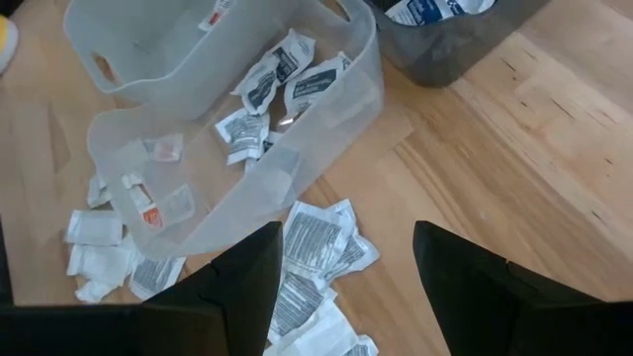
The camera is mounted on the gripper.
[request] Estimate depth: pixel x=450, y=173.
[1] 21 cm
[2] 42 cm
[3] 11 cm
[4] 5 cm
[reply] 1
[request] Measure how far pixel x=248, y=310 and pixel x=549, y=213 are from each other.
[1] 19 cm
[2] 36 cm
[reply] 1
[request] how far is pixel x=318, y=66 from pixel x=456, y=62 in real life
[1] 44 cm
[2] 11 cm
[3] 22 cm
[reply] 2
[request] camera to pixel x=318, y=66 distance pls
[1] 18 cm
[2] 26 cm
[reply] 2
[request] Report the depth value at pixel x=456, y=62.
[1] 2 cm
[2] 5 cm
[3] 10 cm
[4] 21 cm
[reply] 4
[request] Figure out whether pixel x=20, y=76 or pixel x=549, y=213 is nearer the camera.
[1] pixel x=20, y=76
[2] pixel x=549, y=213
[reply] 2
